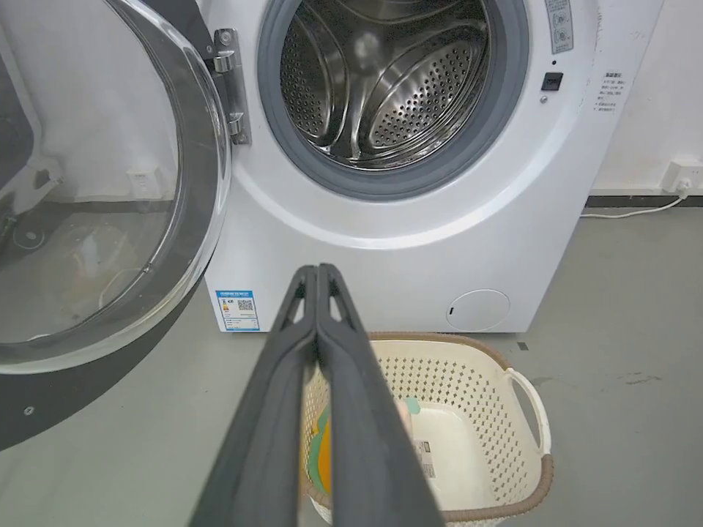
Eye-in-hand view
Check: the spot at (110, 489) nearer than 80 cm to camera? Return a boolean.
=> True
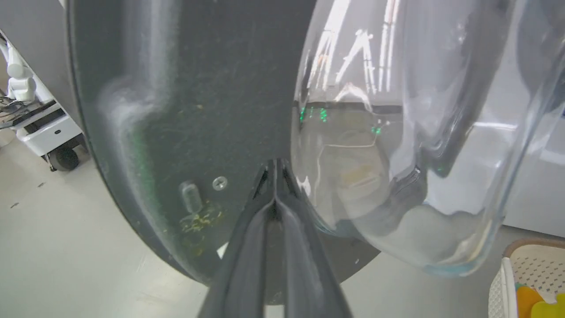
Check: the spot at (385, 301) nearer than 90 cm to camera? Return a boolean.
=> True
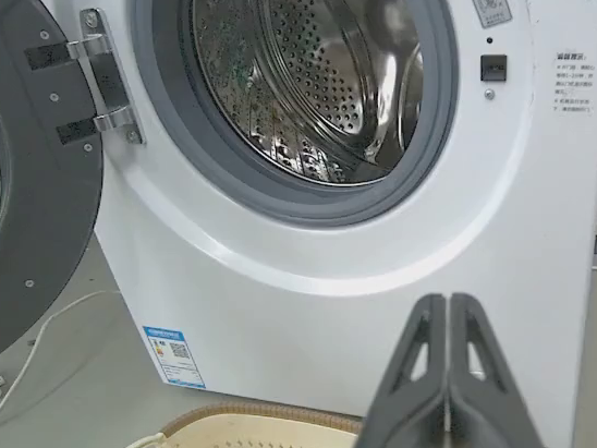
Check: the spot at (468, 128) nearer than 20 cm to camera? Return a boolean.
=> False
